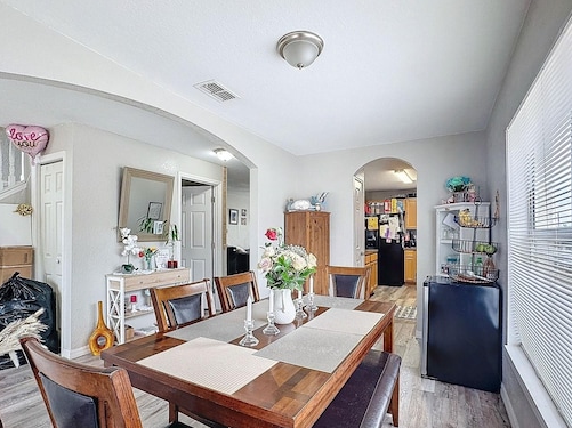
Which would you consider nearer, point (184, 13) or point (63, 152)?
point (184, 13)

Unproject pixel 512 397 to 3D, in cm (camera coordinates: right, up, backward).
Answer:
(152, -124, -206)

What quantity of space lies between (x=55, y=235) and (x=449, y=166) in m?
4.65

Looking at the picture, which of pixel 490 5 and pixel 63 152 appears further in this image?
pixel 63 152

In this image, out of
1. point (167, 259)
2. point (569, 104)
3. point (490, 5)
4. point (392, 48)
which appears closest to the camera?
point (569, 104)

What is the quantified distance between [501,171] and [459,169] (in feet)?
4.08

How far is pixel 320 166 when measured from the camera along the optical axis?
472 cm

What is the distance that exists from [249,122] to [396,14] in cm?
194

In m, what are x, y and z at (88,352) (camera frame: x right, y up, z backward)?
(-2.14, -1.50, -3.31)

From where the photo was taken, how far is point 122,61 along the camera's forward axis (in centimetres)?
224

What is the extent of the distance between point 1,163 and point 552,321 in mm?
5147

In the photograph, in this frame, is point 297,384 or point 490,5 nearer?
point 297,384

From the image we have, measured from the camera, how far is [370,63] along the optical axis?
2.31 m

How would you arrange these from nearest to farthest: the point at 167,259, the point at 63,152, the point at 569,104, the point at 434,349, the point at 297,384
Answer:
the point at 297,384 → the point at 569,104 → the point at 434,349 → the point at 63,152 → the point at 167,259

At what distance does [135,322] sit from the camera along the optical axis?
3.94m

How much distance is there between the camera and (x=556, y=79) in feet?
4.74

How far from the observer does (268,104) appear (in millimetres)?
3001

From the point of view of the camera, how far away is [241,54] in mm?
2187

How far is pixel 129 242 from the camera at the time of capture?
370 centimetres

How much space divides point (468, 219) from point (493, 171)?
503 mm

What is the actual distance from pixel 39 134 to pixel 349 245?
3971 mm

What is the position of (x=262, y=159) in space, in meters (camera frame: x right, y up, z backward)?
(-0.30, 0.66, -3.95)

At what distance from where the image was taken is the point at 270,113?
3.22m
